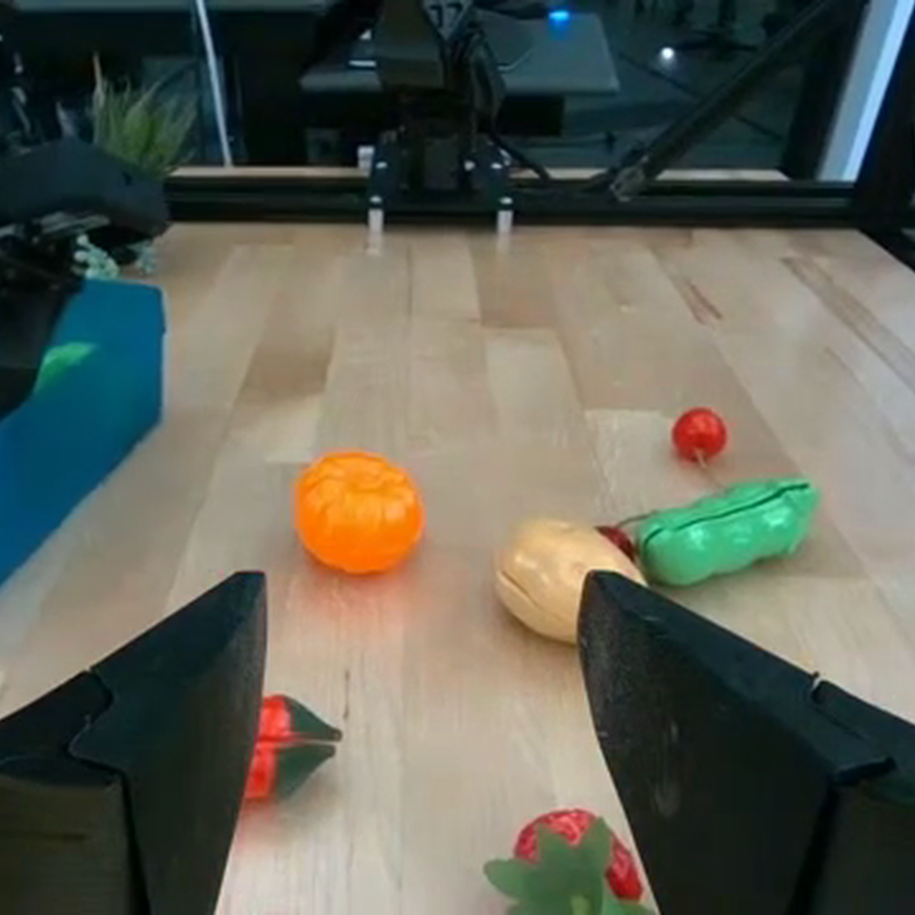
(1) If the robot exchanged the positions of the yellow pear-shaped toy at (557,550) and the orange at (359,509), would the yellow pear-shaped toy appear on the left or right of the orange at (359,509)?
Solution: left
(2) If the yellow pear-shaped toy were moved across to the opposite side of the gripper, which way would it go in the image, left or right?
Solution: left
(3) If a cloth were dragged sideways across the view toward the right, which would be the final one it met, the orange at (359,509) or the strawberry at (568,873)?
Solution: the strawberry
